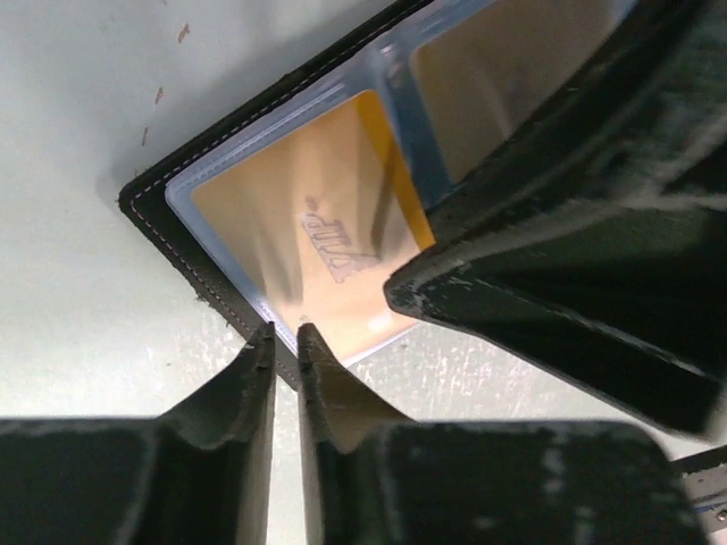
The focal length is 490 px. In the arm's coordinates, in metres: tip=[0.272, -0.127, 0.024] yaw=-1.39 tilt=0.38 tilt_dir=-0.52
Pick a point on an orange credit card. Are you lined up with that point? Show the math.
Orange credit card: pixel (317, 244)
Spot straight below the gripper: (278, 317)
Offset right in the image ≈ 0.012 m
Offset up in the image ≈ 0.026 m
Image right, in the arm's axes = (cos(yaw), sin(yaw)) = (cos(-1.39), sin(-1.39)) = (0.180, -0.984)
Image up, in the arm's axes = (-sin(yaw), cos(yaw)) = (0.984, 0.180)
Move = offset right · image right + offset up · image up = 0.012 · (0.180, -0.984) + 0.026 · (0.984, 0.180) = (0.028, -0.007) m
New position = tip + move = (0.272, -0.127) + (0.028, -0.007) = (0.300, -0.134) m
Distance to move = √(0.028² + (-0.007)²) = 0.029 m
Lined up (within 0.02 m)? 0.029 ≥ 0.02, so no
